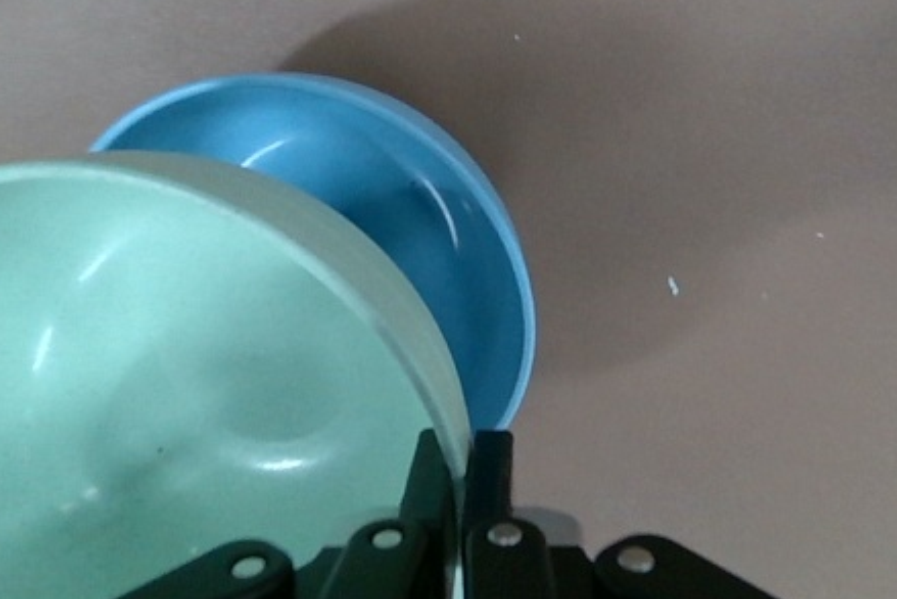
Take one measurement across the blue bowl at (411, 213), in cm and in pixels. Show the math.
Physical span ≈ 11.0 cm
Opposite edges: (192, 84), (537, 336)
Span in the image = sqrt((537 - 192)^2 + (336 - 84)^2) = 427 px
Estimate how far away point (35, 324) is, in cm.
17.4
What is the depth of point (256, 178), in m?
0.15
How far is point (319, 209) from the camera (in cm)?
15.0
